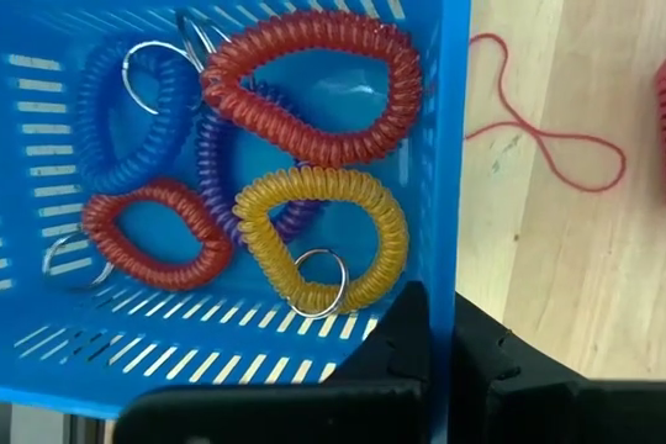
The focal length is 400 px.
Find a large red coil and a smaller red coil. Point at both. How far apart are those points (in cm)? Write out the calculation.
Large red coil: pixel (339, 31), depth ~ 14.8 cm
Smaller red coil: pixel (169, 276), depth ~ 20.6 cm
Gap in the image plane ~ 13.8 cm
Depth gap = 20.6 - 14.8 = 5.8 cm
Straight-line distance = sqrt(gap in the image plane**2 + depth gap**2) = sqrt(13.8**2 + 5.8**2) = 15.0 cm
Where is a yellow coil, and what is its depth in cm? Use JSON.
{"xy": [311, 184], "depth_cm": 15.8}
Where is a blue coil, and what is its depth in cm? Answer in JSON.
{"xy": [114, 176], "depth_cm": 19.4}
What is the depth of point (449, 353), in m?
0.079
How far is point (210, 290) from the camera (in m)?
0.218
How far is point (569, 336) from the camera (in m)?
0.265
